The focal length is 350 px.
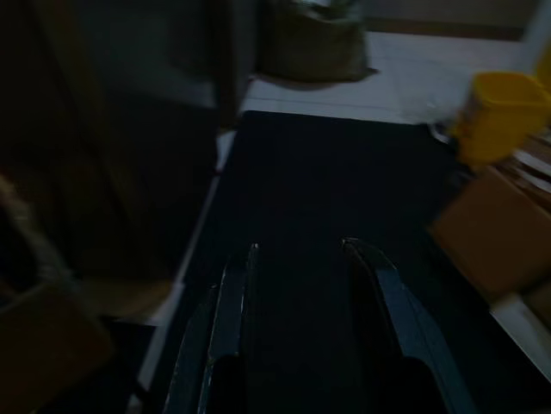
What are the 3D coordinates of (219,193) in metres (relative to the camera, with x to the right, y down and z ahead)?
(-0.179, -0.029, 1.105)

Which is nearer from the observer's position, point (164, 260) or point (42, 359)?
point (42, 359)

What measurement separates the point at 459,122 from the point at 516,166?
49.1 cm

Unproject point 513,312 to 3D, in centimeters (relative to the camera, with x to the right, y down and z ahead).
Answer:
(52.1, 24.0, 76.3)

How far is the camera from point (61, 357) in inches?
15.08

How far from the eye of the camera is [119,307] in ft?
2.80

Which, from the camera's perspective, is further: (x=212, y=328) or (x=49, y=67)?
(x=49, y=67)

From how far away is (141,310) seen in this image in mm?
848

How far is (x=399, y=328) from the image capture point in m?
0.07

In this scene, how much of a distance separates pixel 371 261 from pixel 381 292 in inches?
0.43

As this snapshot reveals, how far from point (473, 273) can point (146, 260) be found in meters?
0.77

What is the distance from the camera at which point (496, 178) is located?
2.603 ft

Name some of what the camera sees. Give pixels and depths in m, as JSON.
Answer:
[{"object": "bin", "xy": [499, 113], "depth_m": 1.040}]

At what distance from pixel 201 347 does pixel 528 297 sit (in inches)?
35.27

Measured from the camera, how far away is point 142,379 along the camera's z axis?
748mm

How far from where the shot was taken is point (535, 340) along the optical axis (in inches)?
28.30

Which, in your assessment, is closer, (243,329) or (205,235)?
(243,329)

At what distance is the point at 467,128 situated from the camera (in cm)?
115.3
